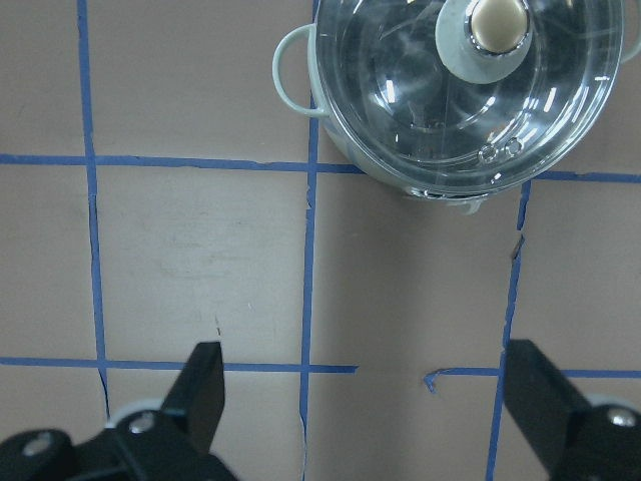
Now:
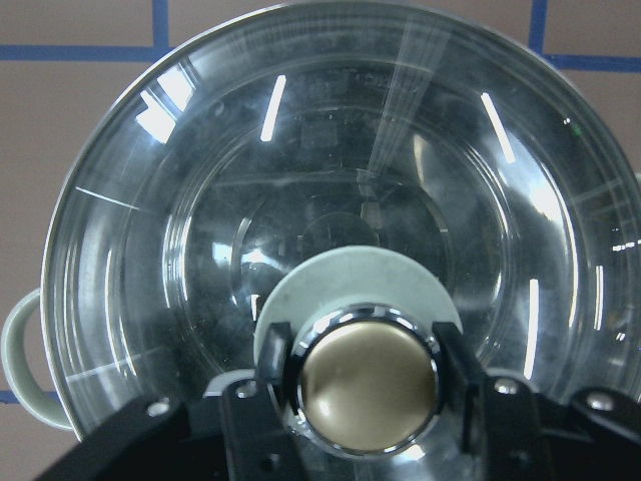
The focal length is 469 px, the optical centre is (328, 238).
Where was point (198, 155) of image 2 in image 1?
out of view
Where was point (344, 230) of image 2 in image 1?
hidden
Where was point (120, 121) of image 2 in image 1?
out of view
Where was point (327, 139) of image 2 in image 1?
out of view
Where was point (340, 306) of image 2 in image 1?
out of view
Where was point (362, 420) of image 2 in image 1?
[499, 34]
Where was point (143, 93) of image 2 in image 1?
out of view
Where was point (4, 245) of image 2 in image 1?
[206, 54]
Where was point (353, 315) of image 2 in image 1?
out of view
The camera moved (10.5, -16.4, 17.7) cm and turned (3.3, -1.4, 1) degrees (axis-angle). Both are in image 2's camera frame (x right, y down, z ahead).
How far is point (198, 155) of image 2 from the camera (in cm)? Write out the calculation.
Match in image 1: out of view, so can't triangulate
Depth by eye ≈ 21.0 cm
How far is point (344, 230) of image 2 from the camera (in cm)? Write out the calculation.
Match in image 1: hidden, so can't triangulate
Depth by eye ≈ 23.9 cm
